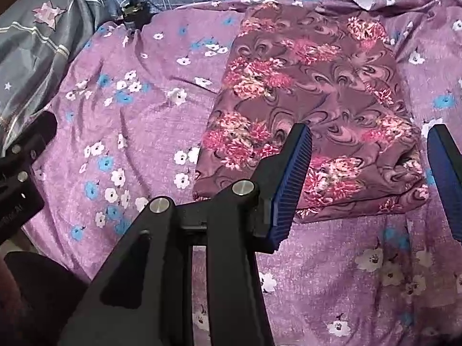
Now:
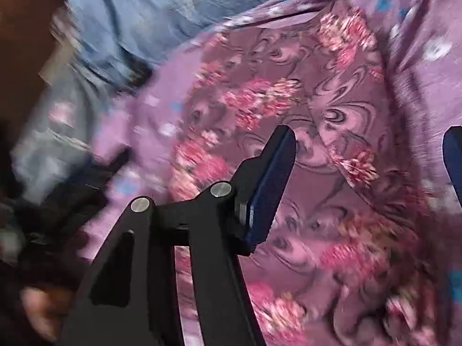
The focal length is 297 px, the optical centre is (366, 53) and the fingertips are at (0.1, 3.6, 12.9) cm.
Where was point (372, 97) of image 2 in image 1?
[390, 65]
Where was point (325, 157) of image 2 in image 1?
[364, 87]
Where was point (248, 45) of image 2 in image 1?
[295, 18]
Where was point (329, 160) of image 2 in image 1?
[366, 89]
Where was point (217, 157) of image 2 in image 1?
[284, 74]
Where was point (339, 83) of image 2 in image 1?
[367, 55]
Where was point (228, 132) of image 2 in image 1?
[292, 62]
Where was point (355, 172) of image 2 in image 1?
[380, 98]
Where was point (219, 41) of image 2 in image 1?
[271, 6]
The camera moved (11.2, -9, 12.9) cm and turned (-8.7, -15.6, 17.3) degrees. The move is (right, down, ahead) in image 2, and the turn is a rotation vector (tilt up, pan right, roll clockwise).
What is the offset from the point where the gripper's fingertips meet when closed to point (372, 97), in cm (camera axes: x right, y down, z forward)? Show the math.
Match in image 1: (390, 65)
Lens distortion: small
With the camera's turn undone = (390, 65) rotated by (8.7, 15.6, -17.3) degrees = (470, -2)
Parallax in y = -2 − 97 = -99 px
Pixels from centre = -2 − 53 = -55 px
Depth = (focal length × move down − pixels from centre × move ahead) / parallax = (297 × (-9) − (-55) × 12.9) / (-99) = (-2673 − (-709.5)) / (-99) = -1963.5 / (-99) = 19.8 cm
Right of the camera = (x − centre x) × depth / focal length = (372 − 366) × 19.8 / 297 = 0.4 cm
Down from the camera = (y − centre y) × depth / focal length = (97 − 53) × 19.8 / 297 = 2.9 cm
Offset = (right, down, depth) − fingertips = (0.4, 2.9, 19.8) − (0.1, 3.6, 12.9) = (0.3, -0.7, 6.9) cm
Between the fingers? no
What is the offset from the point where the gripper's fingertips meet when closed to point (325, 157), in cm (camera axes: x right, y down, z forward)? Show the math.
Match in image 1: (364, 87)
Lens distortion: small
With the camera's turn undone = (364, 87) rotated by (8.7, 15.6, -17.3) degrees = (449, 29)
Parallax in y = 29 − 157 = -128 px
Pixels from centre = 29 − 53 = -24 px
Depth = (focal length × move down − pixels from centre × move ahead) / parallax = (297 × (-9) − (-24) × 12.9) / (-128) = (-2673 − (-309.6)) / (-128) = -2363.4 / (-128) = 18.5 cm
Right of the camera ≈ -2.6 cm
Down from the camera ≈ 6.8 cm
Offset = (right, down, depth) − fingertips = (-2.6, 6.8, 18.5) − (0.1, 3.6, 12.9) = (-2.7, 3.2, 5.6) cm
Between the fingers? no
